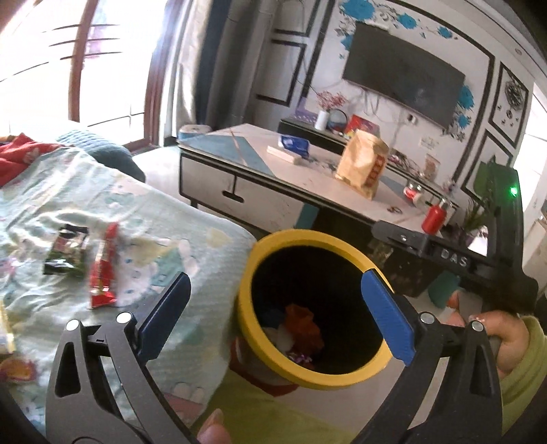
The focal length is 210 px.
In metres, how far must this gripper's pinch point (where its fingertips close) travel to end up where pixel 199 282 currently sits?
0.098

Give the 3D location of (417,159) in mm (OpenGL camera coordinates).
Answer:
(1544, 626, -1810)

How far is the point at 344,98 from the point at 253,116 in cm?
109.4

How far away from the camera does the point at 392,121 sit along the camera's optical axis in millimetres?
1766

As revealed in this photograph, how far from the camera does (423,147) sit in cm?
172.0

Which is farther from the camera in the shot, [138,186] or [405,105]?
[405,105]

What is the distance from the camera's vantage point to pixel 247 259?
262mm

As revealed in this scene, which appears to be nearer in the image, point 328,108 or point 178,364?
point 178,364

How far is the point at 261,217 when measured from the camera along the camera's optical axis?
2.899ft

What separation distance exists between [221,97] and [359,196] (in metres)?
1.903

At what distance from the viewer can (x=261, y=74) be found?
2.012 meters

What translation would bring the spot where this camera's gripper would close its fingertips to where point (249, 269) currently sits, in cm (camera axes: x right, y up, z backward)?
(-3.2, -3.5, -14.7)

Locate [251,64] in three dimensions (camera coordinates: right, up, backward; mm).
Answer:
(-227, 1588, -1752)

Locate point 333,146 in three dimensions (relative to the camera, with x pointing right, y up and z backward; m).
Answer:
(0.549, 0.654, -1.811)

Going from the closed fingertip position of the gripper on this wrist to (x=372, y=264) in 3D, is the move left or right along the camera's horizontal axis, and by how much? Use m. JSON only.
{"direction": "right", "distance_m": 0.188}

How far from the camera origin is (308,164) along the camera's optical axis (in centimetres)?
96.1

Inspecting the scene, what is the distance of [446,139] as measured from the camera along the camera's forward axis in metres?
1.546

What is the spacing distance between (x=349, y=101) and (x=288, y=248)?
6.934 feet

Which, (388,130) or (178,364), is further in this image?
(388,130)

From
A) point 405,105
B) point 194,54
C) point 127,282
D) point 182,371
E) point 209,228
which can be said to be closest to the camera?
point 182,371

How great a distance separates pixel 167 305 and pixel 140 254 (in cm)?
15.0

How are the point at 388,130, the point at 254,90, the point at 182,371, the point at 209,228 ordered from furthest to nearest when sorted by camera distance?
1. the point at 254,90
2. the point at 388,130
3. the point at 209,228
4. the point at 182,371

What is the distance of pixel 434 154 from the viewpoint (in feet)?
5.545

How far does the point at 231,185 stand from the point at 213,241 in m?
0.635

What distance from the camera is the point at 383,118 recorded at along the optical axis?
70.66 inches

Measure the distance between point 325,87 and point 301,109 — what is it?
1.224 feet

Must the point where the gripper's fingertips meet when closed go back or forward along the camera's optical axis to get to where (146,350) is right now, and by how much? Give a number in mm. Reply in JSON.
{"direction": "back", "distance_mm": 74}
